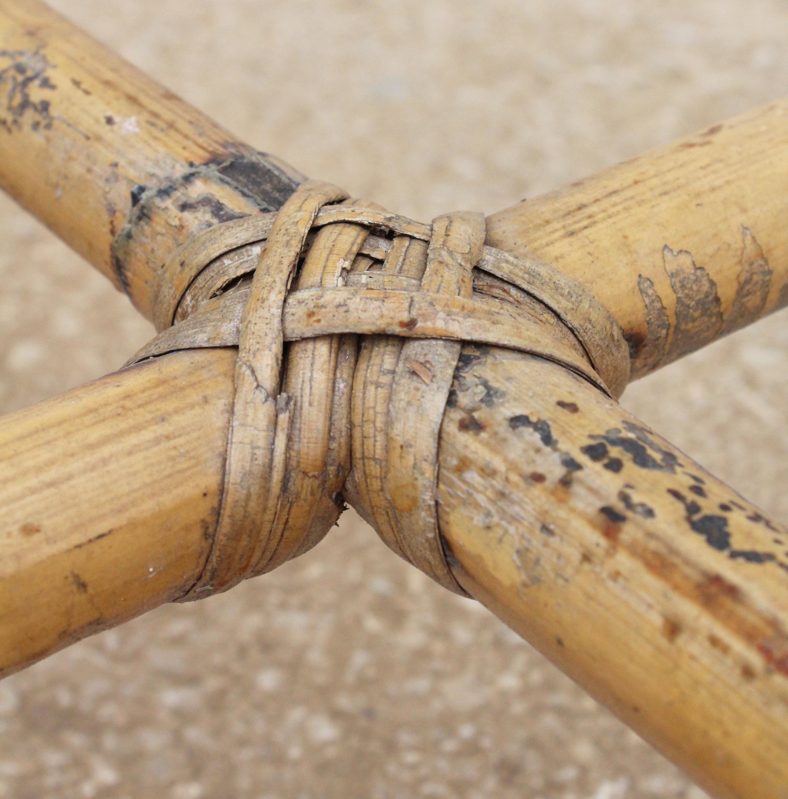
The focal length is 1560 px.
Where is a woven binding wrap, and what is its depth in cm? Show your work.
Location: (353, 381)
Edge pixels: (185, 597), (537, 261)
Apparent span = √((537 − 185)² + (597 − 261)²) = 487 px
True span ≈ 7.5 cm
Distance from the camera = focal length × true span / apparent span = 1560 × 7.5 / 487 = 24.0 cm
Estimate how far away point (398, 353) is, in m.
0.24
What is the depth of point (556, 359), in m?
0.24
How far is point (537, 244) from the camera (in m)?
0.27
